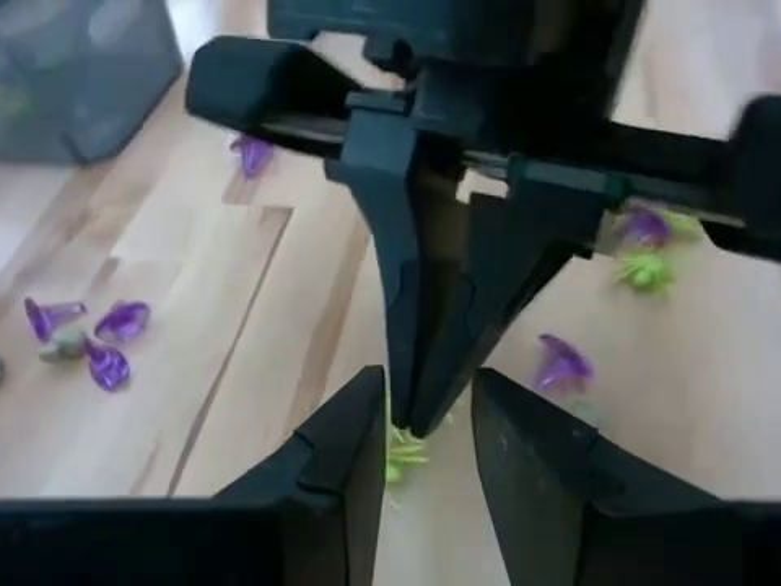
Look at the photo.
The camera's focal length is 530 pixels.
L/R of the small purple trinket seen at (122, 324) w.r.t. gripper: Left
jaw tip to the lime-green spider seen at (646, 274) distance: 0.154 m
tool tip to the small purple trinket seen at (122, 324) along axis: 0.119 m
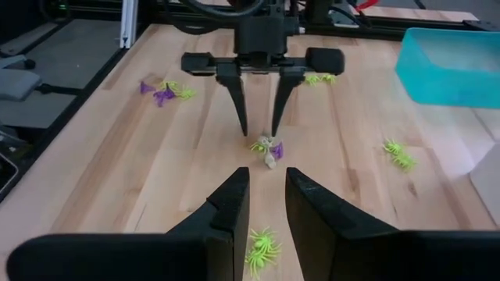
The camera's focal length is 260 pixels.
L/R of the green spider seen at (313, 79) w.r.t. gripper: Right
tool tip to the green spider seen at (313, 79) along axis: 0.340 m
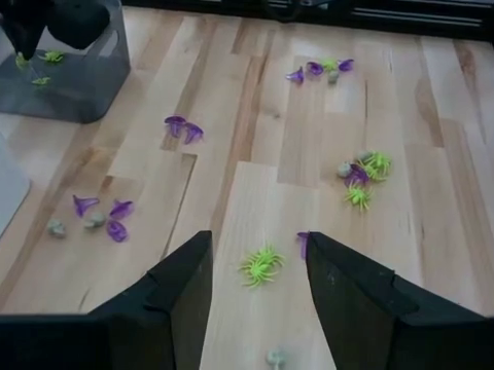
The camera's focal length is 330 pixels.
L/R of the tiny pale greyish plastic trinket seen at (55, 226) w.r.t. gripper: Left
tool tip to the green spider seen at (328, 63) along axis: 0.377 m
